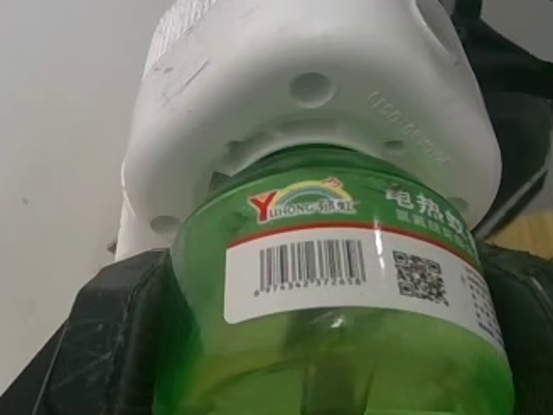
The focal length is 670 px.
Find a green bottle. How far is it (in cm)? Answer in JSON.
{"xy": [332, 363], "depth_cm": 6.9}
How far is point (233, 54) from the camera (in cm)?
8.7
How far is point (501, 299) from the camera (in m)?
0.08
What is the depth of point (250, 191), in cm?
8.1
